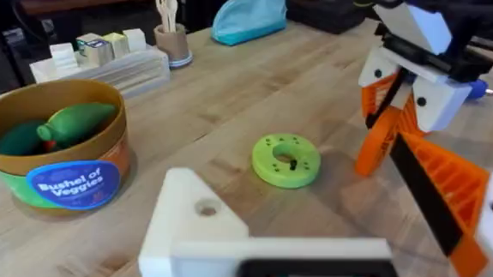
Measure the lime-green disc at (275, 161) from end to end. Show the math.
True span ~ 8.7 cm
Edges: (252, 161), (320, 161)
Span in the image = 320 - 252 = 68 px
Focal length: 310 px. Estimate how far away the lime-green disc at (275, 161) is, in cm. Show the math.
Depth = focal length * true span / span in the image = 310 * 8.7 / 68 = 39.7 cm
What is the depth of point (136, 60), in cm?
53.3
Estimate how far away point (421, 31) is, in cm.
26.3
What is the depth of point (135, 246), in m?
0.31
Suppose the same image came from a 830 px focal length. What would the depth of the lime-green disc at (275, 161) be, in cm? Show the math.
Depth = focal length * true span / span in the image = 830 * 8.7 / 68 = 106.2 cm
